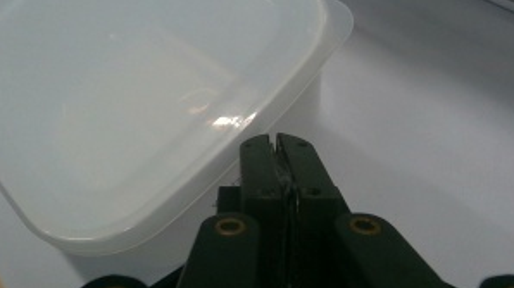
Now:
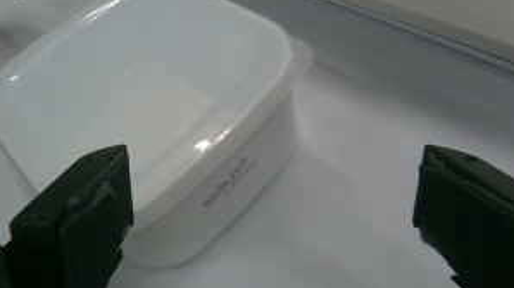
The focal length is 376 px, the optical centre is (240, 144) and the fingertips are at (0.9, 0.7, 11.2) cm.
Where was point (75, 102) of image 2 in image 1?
[50, 72]
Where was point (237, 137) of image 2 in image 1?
[262, 123]
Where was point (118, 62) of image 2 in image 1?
[104, 19]
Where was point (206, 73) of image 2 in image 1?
[219, 37]
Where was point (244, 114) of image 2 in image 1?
[271, 95]
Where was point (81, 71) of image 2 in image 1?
[58, 30]
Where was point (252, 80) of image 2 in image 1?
[280, 50]
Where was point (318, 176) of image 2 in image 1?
[345, 161]
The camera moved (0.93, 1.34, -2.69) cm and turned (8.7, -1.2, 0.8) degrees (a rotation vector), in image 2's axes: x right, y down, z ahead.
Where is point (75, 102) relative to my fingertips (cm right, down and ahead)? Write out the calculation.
In image 1: (50, 72)
Lens distortion: small
Without the rotation = (50, 72) rotated by (-8.7, 1.2, -0.8) degrees = (62, 133)
Parallax in y = 133 - 102 = 31 px
Pixels from centre = 133 - 144 = -11 px
Depth = (focal length * move down - pixels from centre * move ahead) / parallax = (376 * 1.34 - (-11) * (-2.69)) / 31 = (503.84 - 29.59) / 31 = 474.25 / 31 = 15.3 cm
Right of the camera = (x - centre x) * depth / focal length = (75 - 240) * 15.3 / 376 = -6.7 cm
Down from the camera = (y - centre y) * depth / focal length = (102 - 144) * 15.3 / 376 = -1.7 cm
Offset = (right, down, depth) - fingertips = (-6.7, -1.7, 15.3) - (0.9, 0.7, 11.2) = (-7.6, -2.4, 4.1) cm
Between the fingers? no
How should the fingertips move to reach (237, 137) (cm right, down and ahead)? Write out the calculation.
In image 1: (262, 123)
Lens distortion: small
Without the rotation = (262, 123) rotated by (-8.7, 1.2, -0.8) degrees = (270, 180)
Parallax in y = 180 - 137 = 43 px
Pixels from centre = 180 - 144 = 36 px
Depth = (focal length * move down - pixels from centre * move ahead) / parallax = (376 * 1.34 - 36 * (-2.69)) / 43 = (503.84 - (-96.84)) / 43 = 600.68 / 43 = 14.0 cm
Right of the camera = (x - centre x) * depth / focal length = (237 - 240) * 14.0 / 376 = -0.1 cm
Down from the camera = (y - centre y) * depth / focal length = (137 - 144) * 14.0 / 376 = -0.3 cm
Offset = (right, down, depth) - fingertips = (-0.1, -0.3, 14.0) - (0.9, 0.7, 11.2) = (-1.0, -1.0, 2.8) cm
Between the fingers? no
